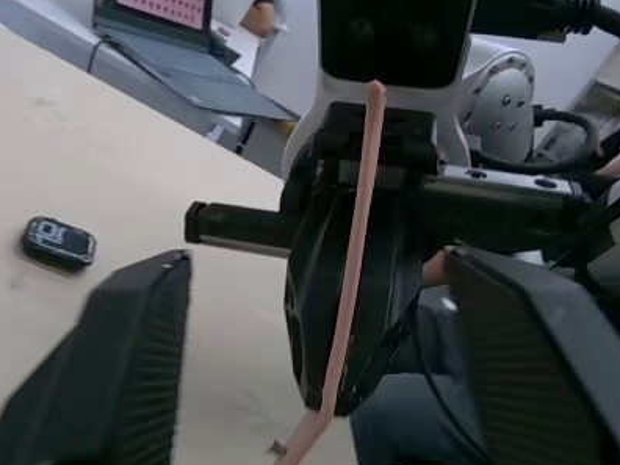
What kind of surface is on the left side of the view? It is a smooth, pale beige tabletop.
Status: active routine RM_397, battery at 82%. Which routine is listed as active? The active routine is RM_397.
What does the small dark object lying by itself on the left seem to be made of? Shiny black plastic
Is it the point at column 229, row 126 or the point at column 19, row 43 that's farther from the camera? The point at column 229, row 126.
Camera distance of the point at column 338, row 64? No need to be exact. 19 cm.
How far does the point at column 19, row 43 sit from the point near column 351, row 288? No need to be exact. 63 cm.
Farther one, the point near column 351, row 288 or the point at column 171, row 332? The point near column 351, row 288.
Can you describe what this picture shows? A thin pinkish strand runs up the middle of the view in front of black and white robotic equipment, with dark gripper fingers at the sides, a small black object on a pale surface and a laptop behind.
